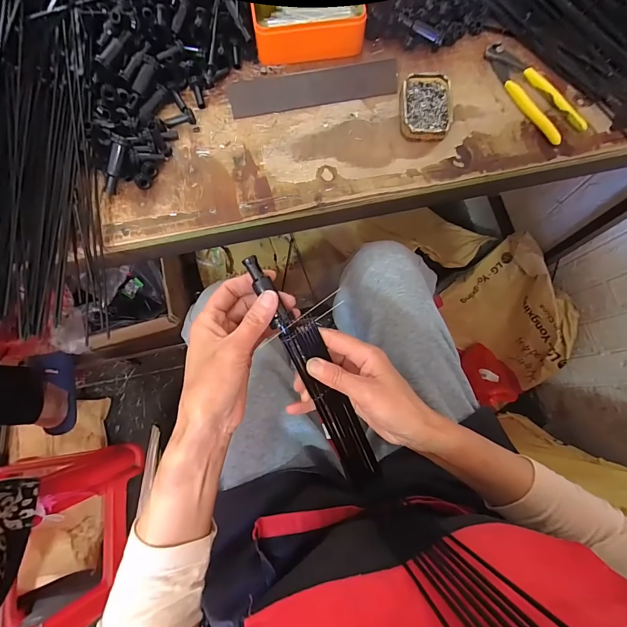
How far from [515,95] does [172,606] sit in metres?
0.661

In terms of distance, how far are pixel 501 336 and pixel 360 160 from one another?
751 millimetres

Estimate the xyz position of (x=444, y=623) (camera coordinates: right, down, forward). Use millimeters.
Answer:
(73, 172, 191)

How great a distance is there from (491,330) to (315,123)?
2.610 feet

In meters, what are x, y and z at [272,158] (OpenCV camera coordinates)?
(-0.052, -0.195, 0.434)

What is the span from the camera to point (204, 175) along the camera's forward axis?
426mm

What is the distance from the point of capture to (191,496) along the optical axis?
0.281 m

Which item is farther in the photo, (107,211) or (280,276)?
(280,276)

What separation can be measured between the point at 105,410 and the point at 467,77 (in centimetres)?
116.8

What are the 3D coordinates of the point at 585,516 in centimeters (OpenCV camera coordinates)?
(25.6, 19.1, 32.5)

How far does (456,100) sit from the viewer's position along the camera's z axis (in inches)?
17.73

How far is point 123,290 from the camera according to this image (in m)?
0.928

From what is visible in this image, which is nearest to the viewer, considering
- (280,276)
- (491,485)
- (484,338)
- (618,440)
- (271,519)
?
(491,485)

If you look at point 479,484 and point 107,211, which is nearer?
point 479,484

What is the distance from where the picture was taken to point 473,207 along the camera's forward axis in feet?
3.682

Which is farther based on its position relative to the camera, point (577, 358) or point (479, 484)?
point (577, 358)

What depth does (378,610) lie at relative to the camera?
22.2cm

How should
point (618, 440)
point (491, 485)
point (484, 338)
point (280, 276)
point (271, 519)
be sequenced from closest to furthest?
point (491, 485) < point (271, 519) < point (618, 440) < point (484, 338) < point (280, 276)

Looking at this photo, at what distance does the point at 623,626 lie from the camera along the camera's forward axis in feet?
0.565

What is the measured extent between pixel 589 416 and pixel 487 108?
2.619 feet

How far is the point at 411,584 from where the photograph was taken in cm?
22.9

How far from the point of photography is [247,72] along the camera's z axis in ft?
1.525

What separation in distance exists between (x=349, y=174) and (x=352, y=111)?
0.093 meters
